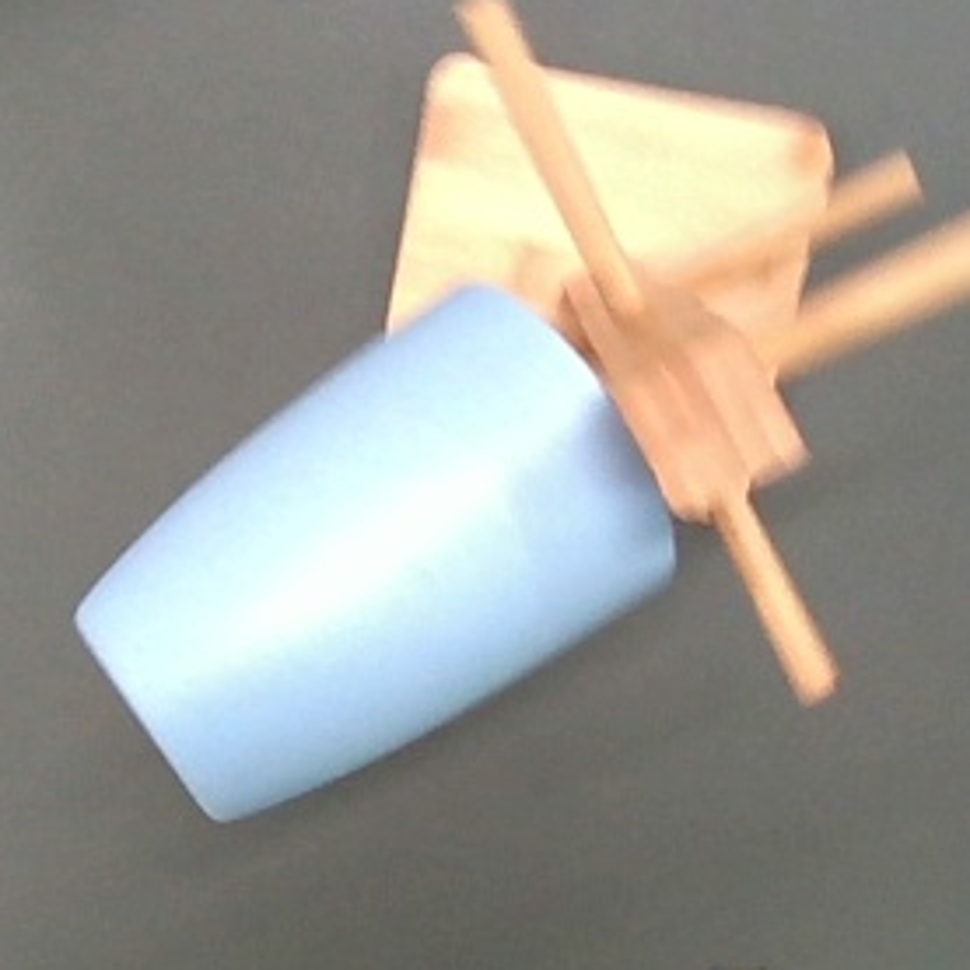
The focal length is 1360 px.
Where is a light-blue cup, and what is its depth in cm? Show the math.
Pixel: (446, 513)
Endpoints: (280, 413), (464, 707)
Size in pixels = √((464 - 280)² + (707 - 413)²) = 347 px
True size ≈ 7.1 cm
Distance = focal length · true size / size in pixels = 1360 · 7.1 / 347 = 27.8 cm
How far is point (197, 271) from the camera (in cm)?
57.1
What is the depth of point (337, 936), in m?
0.640
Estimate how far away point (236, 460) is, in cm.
27.8
